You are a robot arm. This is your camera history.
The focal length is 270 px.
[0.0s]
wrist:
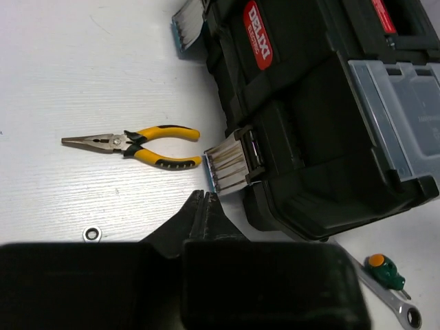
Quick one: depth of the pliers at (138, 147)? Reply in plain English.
Maybe 330 mm.
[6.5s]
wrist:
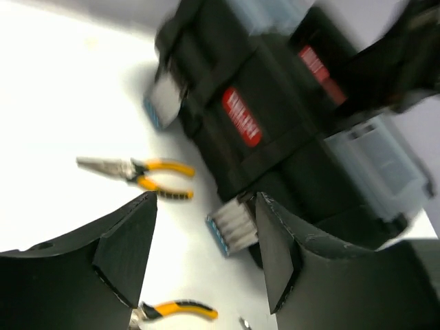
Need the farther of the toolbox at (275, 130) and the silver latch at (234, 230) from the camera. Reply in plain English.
The silver latch is the farther one.
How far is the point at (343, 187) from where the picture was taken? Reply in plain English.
Maybe 266 mm.
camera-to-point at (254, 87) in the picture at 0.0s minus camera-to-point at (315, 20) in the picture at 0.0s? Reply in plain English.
I'd say 47 mm.
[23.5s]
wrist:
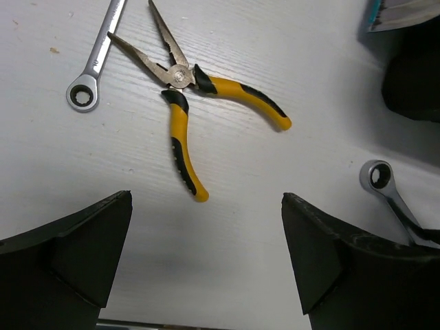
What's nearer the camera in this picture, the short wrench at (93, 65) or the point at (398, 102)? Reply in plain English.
The short wrench at (93, 65) is the nearer one.
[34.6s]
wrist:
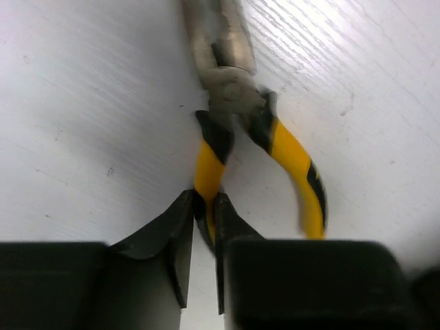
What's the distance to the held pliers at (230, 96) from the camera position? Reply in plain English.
That's 114 mm.
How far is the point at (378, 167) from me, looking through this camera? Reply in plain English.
That's 143 mm.
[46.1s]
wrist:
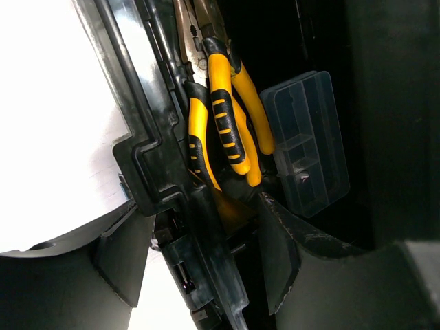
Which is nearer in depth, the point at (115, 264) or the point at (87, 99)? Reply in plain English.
Closer: the point at (115, 264)
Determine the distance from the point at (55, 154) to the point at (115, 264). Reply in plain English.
roughly 140 mm
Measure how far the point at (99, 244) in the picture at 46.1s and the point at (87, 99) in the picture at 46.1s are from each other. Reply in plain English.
Just about 136 mm.
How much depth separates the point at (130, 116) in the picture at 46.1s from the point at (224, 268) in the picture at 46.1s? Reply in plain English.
Looks like 26 mm.
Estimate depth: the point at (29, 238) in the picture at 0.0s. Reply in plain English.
273 mm or so.
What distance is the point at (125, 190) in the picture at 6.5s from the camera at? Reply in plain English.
Close to 371 mm.
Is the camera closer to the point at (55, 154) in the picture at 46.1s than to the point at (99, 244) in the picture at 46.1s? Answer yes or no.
No.
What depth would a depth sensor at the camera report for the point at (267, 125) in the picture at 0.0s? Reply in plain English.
Around 270 mm.
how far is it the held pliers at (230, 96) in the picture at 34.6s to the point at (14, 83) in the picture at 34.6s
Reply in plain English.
I get 94 mm.
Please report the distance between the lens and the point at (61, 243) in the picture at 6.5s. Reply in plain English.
Maybe 77 mm.
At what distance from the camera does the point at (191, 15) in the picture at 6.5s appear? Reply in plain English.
The depth is 343 mm.
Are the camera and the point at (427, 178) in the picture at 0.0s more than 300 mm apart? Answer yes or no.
No.
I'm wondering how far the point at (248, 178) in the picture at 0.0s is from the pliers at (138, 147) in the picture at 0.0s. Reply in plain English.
Roughly 140 mm.
